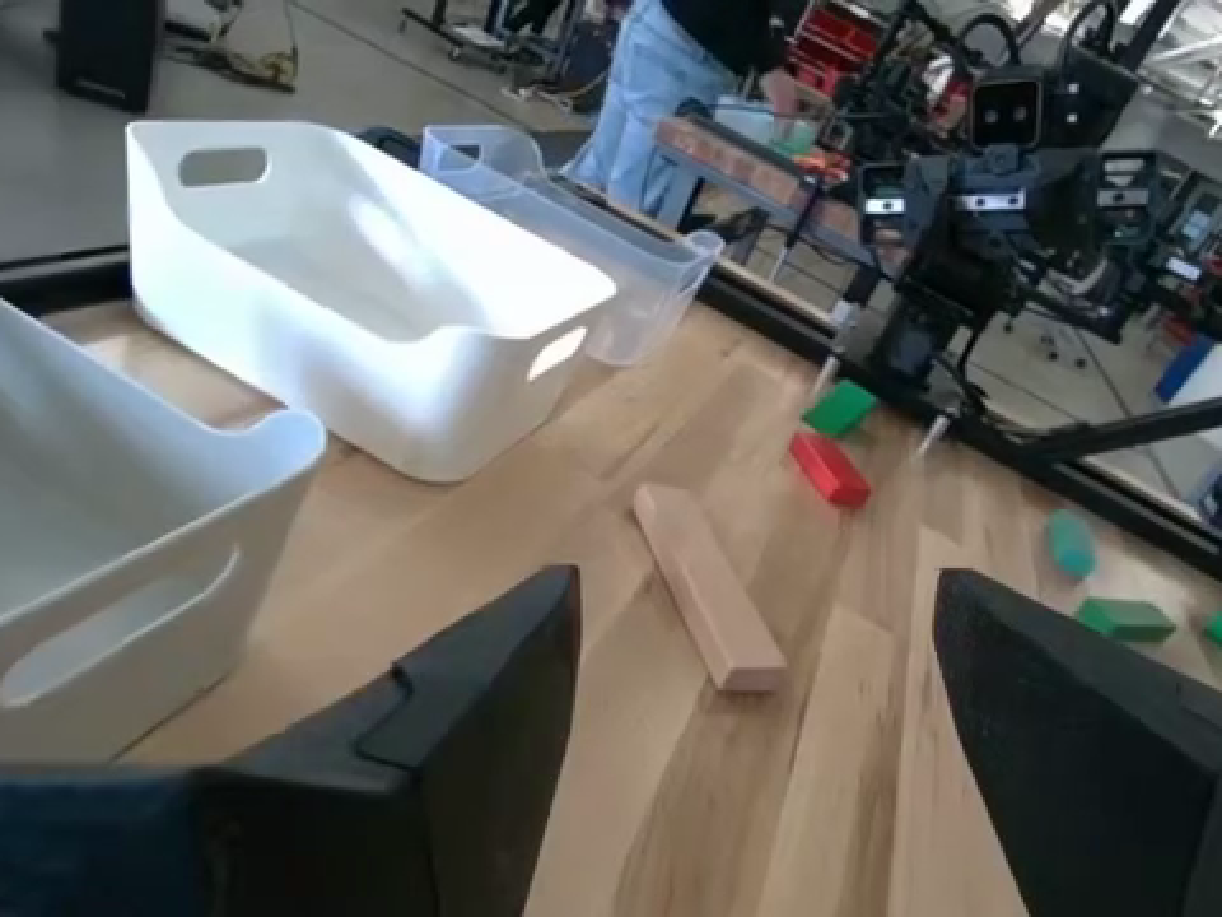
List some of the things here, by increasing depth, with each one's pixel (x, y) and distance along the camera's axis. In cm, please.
- wooden block: [726, 627], 34.3 cm
- white plastic bin: [329, 276], 46.7 cm
- red block: [823, 462], 52.8 cm
- green block: [1070, 543], 60.5 cm
- green block: [841, 411], 61.8 cm
- white plastic bin: [500, 169], 62.8 cm
- black speaker: [108, 52], 280.6 cm

